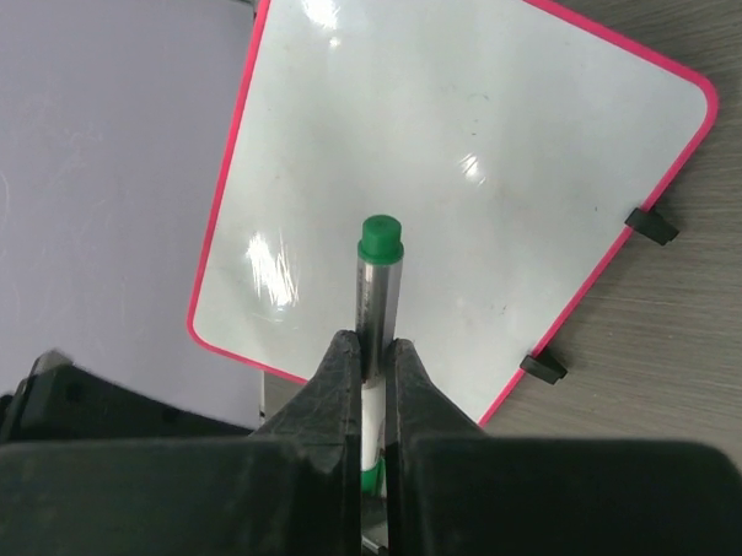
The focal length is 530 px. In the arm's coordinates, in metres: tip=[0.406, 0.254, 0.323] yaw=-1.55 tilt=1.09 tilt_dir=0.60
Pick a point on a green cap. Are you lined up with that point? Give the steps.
Green cap: pixel (382, 228)
Going straight down, the gripper lands at: (707, 299)
Error right in the picture ≈ 0.023 m (as if seen from straight overhead; perspective puts the point's pixel left of the landing spot)
Error up in the picture ≈ 0.032 m
Picture right, in the arm's axes = (cos(yaw), sin(yaw)) = (cos(-1.55), sin(-1.55)) = (0.021, -1.000)
Picture up, in the arm's axes = (-sin(yaw), cos(yaw)) = (1.000, 0.021)
Move = error right × picture right + error up × picture up = 0.023 × (0.021, -1.000) + 0.032 × (1.000, 0.021) = (0.032, -0.022) m
Goal = tip + move = (0.406, 0.254) + (0.032, -0.022) = (0.438, 0.232) m
Distance to move = √(0.032² + (-0.022)²) = 0.039 m
Lined up (within 0.02 m)? 0.039 ≥ 0.02, so no
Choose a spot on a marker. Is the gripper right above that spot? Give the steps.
Marker: pixel (378, 271)
Going straight down, the gripper lands at: (707, 299)
Error right in the picture ≈ 0.019 m (as if seen from straight overhead; perspective puts the point's pixel left of the landing spot)
Error up in the picture ≈ 0.023 m
Picture right, in the arm's axes = (cos(yaw), sin(yaw)) = (cos(-1.55), sin(-1.55)) = (0.021, -1.000)
Picture up, in the arm's axes = (-sin(yaw), cos(yaw)) = (1.000, 0.021)
Move = error right × picture right + error up × picture up = 0.019 × (0.021, -1.000) + 0.023 × (1.000, 0.021) = (0.023, -0.019) m
Goal = tip + move = (0.406, 0.254) + (0.023, -0.019) = (0.429, 0.235) m
Distance to move = √(0.023² + (-0.019)²) = 0.030 m
Lined up (within 0.02 m)? 0.030 ≥ 0.02, so no
